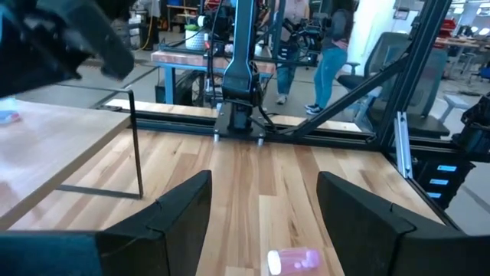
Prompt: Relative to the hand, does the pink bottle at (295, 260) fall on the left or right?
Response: Pretty sure it's right.

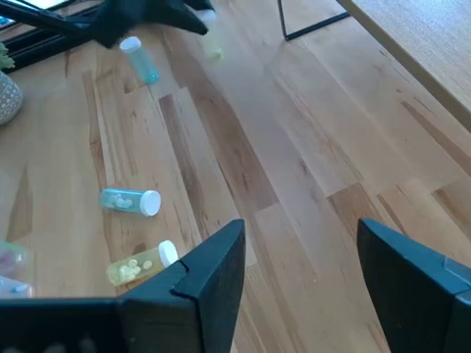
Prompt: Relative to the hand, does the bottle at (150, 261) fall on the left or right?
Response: Pretty sure it's left.

